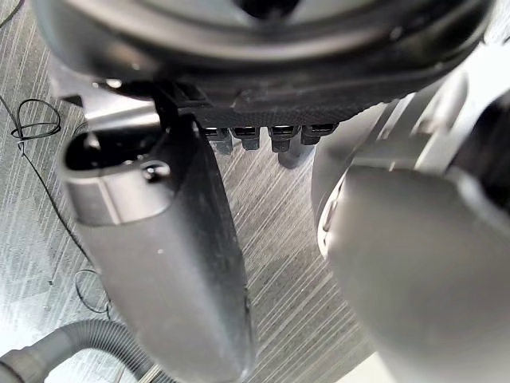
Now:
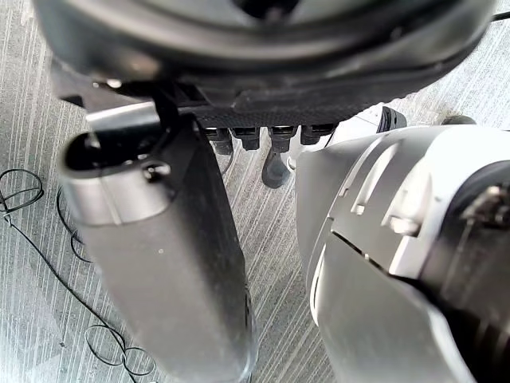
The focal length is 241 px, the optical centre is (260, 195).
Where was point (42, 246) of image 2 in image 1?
[49, 183]
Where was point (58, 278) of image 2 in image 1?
[59, 216]
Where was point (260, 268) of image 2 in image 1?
[257, 246]
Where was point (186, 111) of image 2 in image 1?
on the gripper
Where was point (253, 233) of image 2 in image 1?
[257, 210]
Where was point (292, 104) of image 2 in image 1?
on the gripper
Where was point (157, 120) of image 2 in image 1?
on the gripper
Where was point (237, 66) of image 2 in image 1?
on the gripper
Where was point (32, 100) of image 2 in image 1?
hidden
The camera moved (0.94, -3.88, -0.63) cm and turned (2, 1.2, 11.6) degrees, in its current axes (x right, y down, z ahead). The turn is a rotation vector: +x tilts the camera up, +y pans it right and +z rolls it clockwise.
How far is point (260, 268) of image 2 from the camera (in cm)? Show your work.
In image 1: (257, 246)
Lens distortion: small
Without the rotation = (257, 246) rotated by (-2, -1.2, -11.6) degrees = (263, 255)
Shift in y = 255 - 268 = -13 px
Pixels from centre = 255 - 195 = 60 px
Depth = (focal length * move down - pixels from centre * move ahead) / shift = (241 * (-3.88) - 60 * (-0.63)) / (-13) = (-935.08 - (-37.8)) / (-13) = -897.28 / (-13) = 69.0 cm
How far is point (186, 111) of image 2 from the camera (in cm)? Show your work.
In image 1: it moves with the camera, so can't triangulate
Depth ~ 7.0 cm
